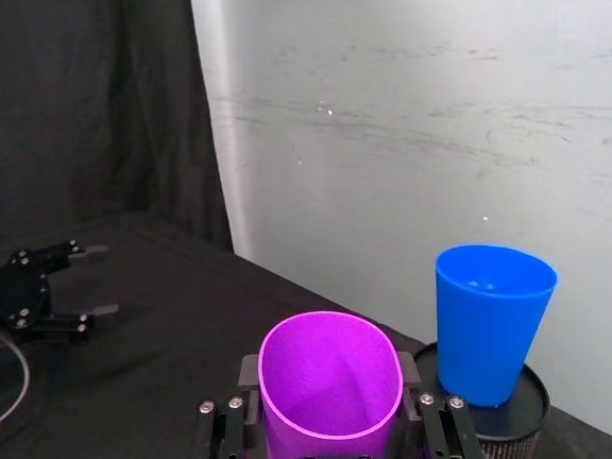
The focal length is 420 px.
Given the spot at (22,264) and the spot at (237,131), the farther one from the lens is the spot at (237,131).
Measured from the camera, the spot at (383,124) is 0.744 m away.
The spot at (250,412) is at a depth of 0.137 m.
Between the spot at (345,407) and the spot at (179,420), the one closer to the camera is the spot at (345,407).
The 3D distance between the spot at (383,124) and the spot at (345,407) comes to 0.638 m.
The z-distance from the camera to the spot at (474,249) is 0.264 m.
